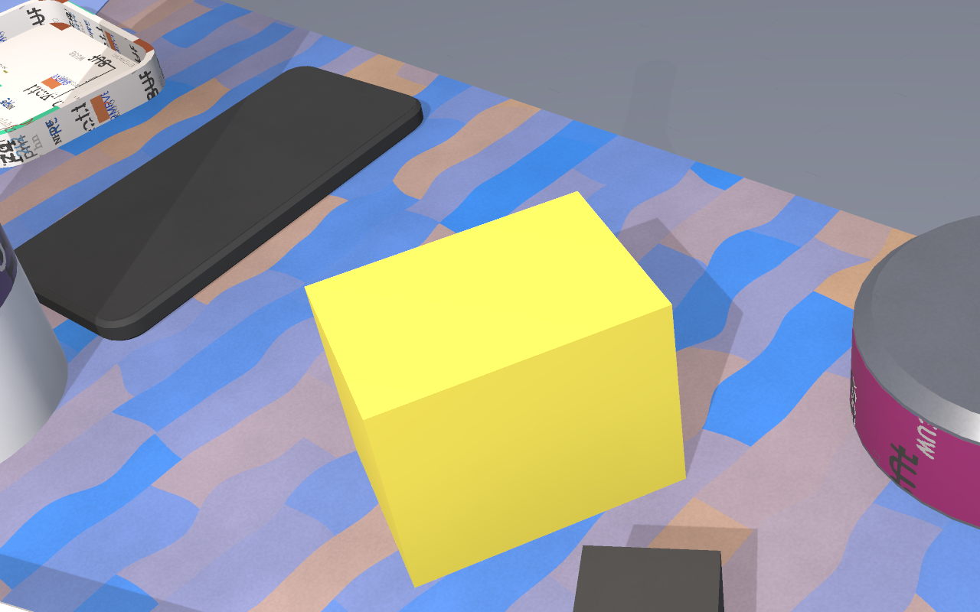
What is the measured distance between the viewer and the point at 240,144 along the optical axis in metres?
0.45

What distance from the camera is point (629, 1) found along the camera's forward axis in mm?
2296

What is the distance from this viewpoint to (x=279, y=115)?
0.47 meters

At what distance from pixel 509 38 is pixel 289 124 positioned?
1.85 m

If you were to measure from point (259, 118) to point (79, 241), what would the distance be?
0.276ft

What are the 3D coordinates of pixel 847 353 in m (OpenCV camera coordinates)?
(0.096, 0.013, 0.336)

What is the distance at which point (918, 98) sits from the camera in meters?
1.91

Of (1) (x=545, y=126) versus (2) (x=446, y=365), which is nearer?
(2) (x=446, y=365)

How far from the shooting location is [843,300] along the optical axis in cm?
35.3

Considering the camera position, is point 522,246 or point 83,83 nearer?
point 522,246

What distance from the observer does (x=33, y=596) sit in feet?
1.03

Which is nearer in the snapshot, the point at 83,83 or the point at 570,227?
the point at 570,227

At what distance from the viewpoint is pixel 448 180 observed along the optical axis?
1.411 ft

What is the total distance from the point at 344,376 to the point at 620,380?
62mm

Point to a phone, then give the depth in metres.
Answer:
(211, 200), 0.429 metres

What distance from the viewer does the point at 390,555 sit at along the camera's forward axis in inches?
12.09

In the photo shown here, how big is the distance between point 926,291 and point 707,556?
0.09 metres

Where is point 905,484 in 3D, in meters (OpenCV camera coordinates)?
(0.096, 0.041, 0.291)
